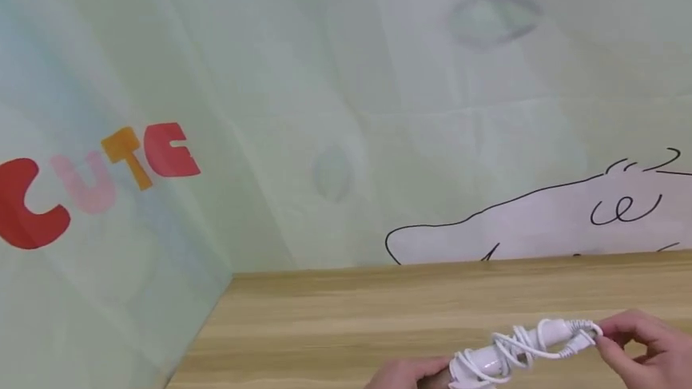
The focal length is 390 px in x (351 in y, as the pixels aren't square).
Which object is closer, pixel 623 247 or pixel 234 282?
pixel 623 247

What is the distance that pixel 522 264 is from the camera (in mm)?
667

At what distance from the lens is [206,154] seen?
0.653m

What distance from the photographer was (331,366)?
1.829ft

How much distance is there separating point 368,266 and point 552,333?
1.373ft

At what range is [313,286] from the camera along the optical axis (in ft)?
2.379

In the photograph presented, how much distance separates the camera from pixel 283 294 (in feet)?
2.365

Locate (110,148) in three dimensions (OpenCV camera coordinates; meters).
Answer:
(-0.298, -0.066, 0.562)

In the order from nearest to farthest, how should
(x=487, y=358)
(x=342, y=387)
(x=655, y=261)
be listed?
(x=487, y=358) < (x=342, y=387) < (x=655, y=261)

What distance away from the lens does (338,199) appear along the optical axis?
661mm

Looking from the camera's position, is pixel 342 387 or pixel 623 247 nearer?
pixel 342 387

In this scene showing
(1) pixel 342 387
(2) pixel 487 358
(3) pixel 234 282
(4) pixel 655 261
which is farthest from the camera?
(3) pixel 234 282

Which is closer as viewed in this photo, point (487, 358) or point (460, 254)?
point (487, 358)

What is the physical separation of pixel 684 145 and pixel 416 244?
0.447 m

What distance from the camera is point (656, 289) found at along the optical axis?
0.537 meters

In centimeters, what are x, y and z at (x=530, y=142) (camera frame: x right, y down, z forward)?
(27.1, -8.5, 54.1)

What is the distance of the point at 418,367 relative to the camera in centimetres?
39.6

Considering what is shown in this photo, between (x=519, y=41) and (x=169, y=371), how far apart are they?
0.704m

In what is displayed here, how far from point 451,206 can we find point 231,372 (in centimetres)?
42.9

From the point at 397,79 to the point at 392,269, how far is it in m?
0.384

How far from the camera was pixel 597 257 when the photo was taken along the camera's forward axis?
2.091 ft

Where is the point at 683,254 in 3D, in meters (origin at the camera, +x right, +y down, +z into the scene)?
(0.576, 0.114, 0.584)

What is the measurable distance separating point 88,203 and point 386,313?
0.433 metres
